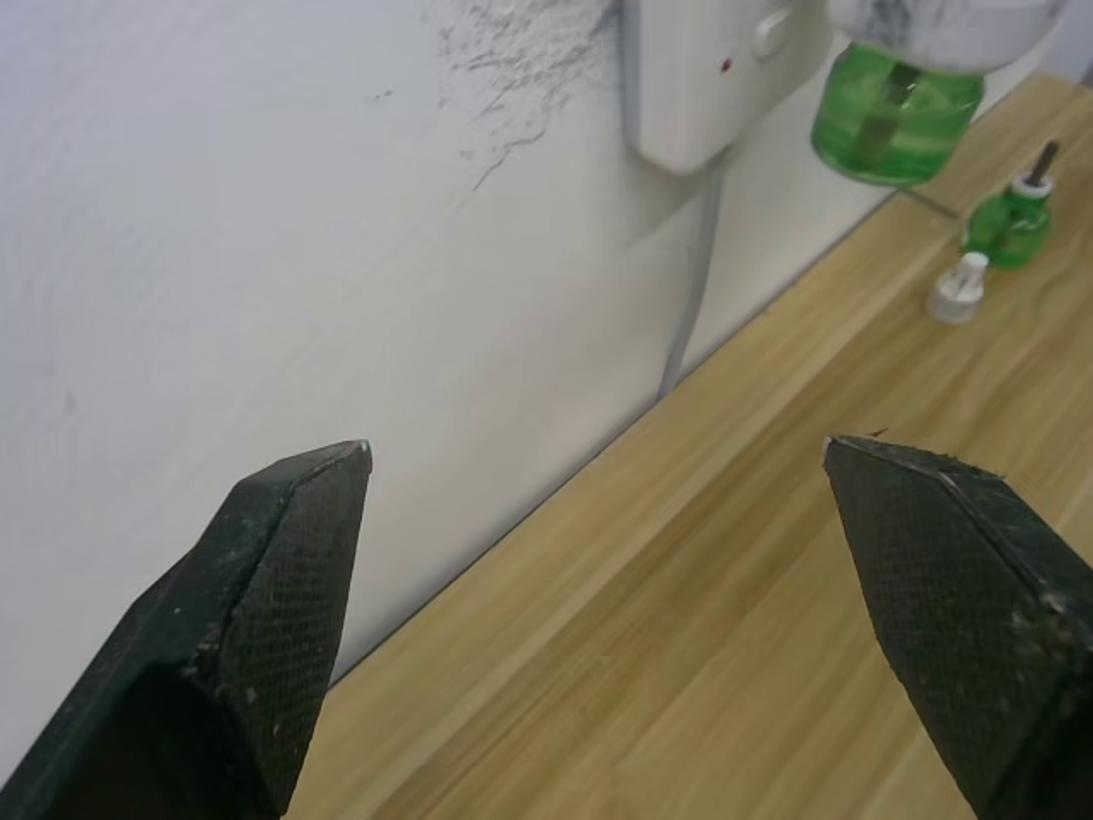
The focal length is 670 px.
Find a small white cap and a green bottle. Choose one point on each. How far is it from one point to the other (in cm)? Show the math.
Small white cap: at (953, 303), depth: about 37.6 cm
Green bottle: at (1011, 222), depth: about 38.4 cm
Offset in the image plane: about 6.2 cm
Depth offset = 38.4 - 37.6 = 0.8 cm
Straight-line distance = sqrt(offset in the image plane^2 + depth offset^2) = sqrt(6.2^2 + 0.8^2) = 6.3 cm
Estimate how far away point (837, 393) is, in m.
0.374
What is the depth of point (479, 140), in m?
0.204
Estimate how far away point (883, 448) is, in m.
0.092
